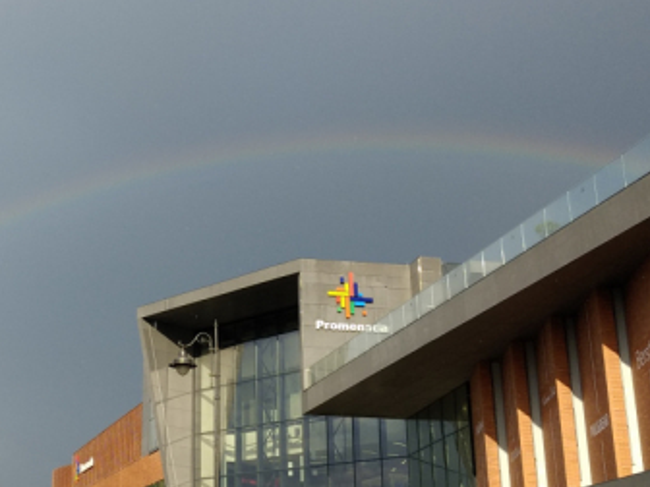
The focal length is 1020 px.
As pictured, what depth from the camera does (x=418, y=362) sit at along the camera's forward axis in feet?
140

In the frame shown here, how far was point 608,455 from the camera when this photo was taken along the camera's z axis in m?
34.1

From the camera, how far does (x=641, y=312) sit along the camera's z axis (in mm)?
32926

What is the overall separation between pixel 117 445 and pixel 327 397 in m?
35.0

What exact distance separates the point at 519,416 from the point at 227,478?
2310 cm

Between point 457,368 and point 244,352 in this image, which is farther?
point 244,352

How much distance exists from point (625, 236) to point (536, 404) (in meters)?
11.9

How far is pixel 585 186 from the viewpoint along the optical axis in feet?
105

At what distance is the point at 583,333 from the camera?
121ft

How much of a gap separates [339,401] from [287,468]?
10.1 meters

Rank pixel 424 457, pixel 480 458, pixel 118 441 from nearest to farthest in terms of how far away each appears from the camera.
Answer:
pixel 480 458 → pixel 424 457 → pixel 118 441

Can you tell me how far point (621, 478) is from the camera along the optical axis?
3200cm

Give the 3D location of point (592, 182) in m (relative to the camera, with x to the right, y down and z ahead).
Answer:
(7.67, -1.78, 31.54)

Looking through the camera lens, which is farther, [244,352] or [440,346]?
[244,352]

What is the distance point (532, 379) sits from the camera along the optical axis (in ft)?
134

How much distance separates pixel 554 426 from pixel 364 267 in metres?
20.9

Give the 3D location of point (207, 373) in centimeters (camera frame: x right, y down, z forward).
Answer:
(-730, 812, 6270)

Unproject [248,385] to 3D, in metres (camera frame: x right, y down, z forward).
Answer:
(-4.58, 8.39, 59.93)

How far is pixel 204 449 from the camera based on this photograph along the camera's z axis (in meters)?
61.6

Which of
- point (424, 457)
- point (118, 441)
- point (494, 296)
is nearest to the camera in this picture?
point (494, 296)

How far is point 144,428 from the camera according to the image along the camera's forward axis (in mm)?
68733

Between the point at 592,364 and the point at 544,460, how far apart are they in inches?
225

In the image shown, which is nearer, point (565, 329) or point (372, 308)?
point (565, 329)
